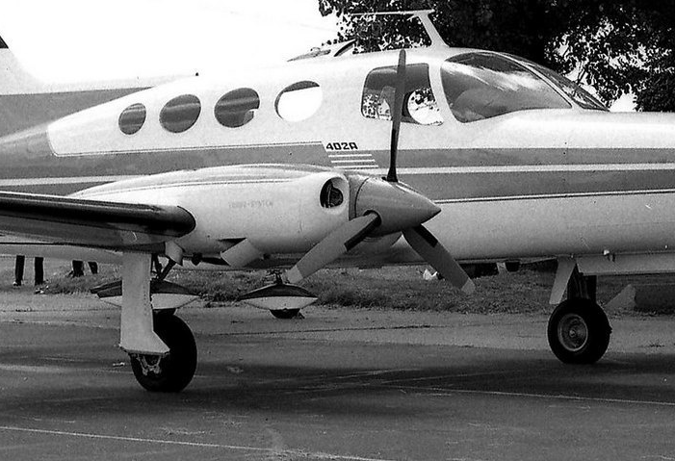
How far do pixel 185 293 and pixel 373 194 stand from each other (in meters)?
1.86

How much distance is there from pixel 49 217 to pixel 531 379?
15.4 ft

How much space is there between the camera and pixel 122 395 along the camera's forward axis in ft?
41.2

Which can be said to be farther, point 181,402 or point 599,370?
point 599,370

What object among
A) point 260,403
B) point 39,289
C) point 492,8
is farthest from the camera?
point 39,289

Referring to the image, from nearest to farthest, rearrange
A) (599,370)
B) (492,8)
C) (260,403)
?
(260,403), (599,370), (492,8)

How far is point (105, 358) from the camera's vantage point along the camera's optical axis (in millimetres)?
16104

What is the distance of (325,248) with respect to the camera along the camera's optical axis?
1139 cm

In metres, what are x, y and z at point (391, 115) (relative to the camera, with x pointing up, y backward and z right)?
(1.00, -13.17, 0.47)

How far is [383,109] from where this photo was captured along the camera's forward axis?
1326 cm

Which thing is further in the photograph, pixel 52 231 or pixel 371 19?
pixel 371 19

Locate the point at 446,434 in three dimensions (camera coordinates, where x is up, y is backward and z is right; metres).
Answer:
(-1.34, -10.04, 0.71)

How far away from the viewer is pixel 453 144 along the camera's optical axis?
13.1m

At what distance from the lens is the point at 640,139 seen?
1227 centimetres

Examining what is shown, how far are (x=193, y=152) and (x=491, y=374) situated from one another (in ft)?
11.4

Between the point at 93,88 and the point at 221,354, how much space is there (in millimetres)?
3239

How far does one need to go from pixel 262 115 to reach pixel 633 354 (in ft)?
16.8

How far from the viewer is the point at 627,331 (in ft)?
63.2

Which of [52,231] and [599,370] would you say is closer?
[52,231]

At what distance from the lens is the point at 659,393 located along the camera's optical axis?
1251 cm

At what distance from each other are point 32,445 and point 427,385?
461 centimetres

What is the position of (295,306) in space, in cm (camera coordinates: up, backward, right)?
(-64, -1282, -36)

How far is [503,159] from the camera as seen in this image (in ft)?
42.1
